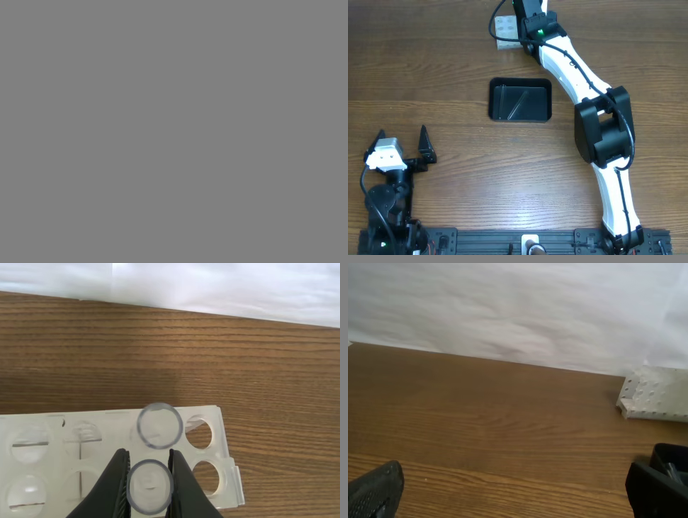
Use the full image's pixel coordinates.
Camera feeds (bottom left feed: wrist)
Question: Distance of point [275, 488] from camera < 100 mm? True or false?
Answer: false

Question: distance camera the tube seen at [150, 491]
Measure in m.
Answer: 0.071 m

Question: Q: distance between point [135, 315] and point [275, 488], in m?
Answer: 0.225 m

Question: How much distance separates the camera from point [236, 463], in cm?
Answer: 22.5 cm

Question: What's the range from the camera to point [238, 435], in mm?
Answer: 236 mm

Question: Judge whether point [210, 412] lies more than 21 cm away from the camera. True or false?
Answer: false

